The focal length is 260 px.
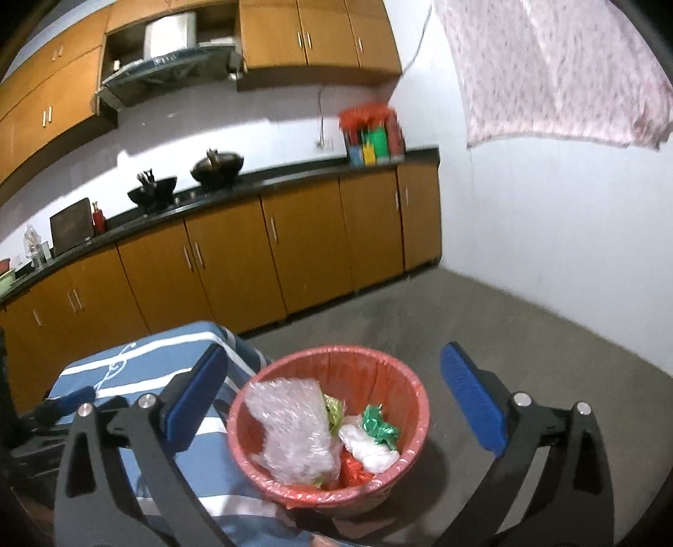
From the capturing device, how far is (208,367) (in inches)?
3.65

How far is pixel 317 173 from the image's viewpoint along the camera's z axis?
47.41 inches

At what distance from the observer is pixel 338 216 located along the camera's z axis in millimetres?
1324

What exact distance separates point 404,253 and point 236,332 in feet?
3.587

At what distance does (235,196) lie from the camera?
1.072 meters

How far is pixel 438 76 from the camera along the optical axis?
1175 mm

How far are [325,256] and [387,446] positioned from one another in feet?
3.624

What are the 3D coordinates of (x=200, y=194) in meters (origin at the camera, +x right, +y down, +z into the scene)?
(-0.714, -0.427, 1.193)

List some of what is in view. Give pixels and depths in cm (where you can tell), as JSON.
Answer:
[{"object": "red liner", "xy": [404, 379], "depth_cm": 34.9}, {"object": "colourful bag", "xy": [370, 135], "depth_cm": 161.5}, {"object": "pink cloth", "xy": [547, 72]}]

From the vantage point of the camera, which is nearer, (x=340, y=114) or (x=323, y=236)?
(x=323, y=236)

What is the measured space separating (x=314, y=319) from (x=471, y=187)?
1201 mm

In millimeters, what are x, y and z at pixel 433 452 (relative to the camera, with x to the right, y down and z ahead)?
(293, 526, 589)

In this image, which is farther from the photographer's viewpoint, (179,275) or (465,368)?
(179,275)

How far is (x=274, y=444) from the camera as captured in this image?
291mm

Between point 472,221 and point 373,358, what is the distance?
134.6 cm

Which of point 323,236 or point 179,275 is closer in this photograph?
point 179,275

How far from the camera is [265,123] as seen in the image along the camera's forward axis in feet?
4.906

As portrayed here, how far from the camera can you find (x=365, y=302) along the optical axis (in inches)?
58.83
